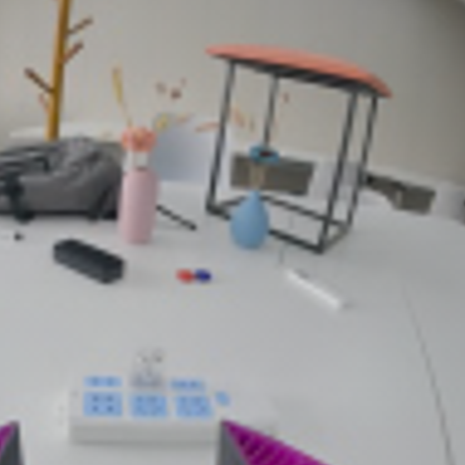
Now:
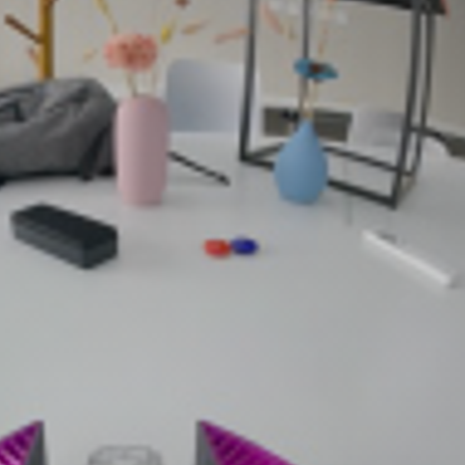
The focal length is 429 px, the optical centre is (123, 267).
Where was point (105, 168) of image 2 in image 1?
[108, 213]
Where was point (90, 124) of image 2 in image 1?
[100, 180]
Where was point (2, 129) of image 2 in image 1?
[35, 177]
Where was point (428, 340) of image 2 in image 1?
[309, 335]
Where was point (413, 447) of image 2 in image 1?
[284, 381]
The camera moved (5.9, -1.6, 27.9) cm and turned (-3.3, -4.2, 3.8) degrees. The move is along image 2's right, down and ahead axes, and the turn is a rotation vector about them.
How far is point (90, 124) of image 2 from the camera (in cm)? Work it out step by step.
In image 1: (100, 180)
Lens distortion: too large to triangulate
Depth by eye ≈ 70.7 cm
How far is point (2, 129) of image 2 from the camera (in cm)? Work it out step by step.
In image 1: (35, 177)
Lens distortion: too large to triangulate
Depth by eye ≈ 67.6 cm
